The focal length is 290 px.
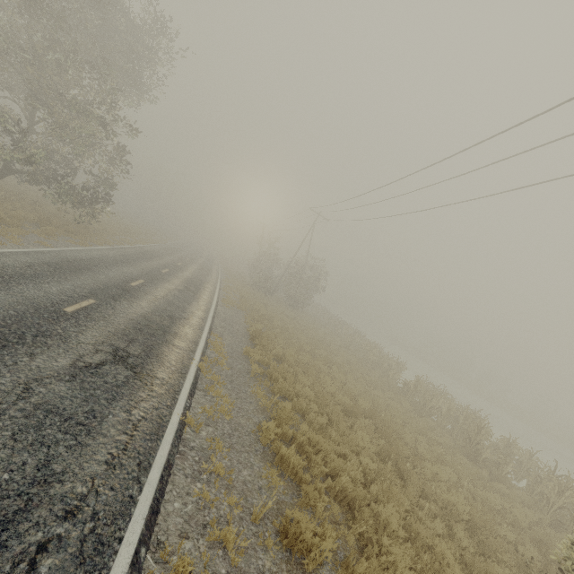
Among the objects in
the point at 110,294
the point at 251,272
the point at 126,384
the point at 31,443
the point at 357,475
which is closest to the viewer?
the point at 31,443

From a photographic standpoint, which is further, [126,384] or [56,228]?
[56,228]

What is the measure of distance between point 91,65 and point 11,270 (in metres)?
11.4

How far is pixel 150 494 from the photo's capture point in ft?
13.3

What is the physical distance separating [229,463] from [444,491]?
6.43 metres

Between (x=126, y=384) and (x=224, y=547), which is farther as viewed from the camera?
(x=126, y=384)

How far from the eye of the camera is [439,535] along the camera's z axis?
21.9 feet

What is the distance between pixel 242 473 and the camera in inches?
217

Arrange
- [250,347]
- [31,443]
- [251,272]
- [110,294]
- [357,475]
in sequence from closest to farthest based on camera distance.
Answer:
[31,443] → [357,475] → [110,294] → [250,347] → [251,272]

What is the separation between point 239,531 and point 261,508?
43cm

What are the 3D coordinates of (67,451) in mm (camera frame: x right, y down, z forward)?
(-3056, 2294, 4000)

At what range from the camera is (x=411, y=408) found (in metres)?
15.0

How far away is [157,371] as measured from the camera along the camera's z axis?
278 inches

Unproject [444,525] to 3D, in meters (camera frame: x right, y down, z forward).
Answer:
(3.69, 5.58, 6.73)

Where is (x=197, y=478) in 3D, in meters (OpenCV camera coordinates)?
(-1.52, 3.26, 4.89)

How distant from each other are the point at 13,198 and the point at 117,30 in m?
11.4

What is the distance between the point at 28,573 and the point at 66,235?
1771 centimetres

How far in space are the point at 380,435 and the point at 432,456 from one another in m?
1.94

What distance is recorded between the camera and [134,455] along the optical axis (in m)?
4.52

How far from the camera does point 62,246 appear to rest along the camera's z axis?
13977 mm

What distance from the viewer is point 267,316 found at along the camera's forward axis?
20.6 m

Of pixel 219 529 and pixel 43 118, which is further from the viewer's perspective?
pixel 43 118

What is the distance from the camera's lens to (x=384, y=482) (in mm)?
7586
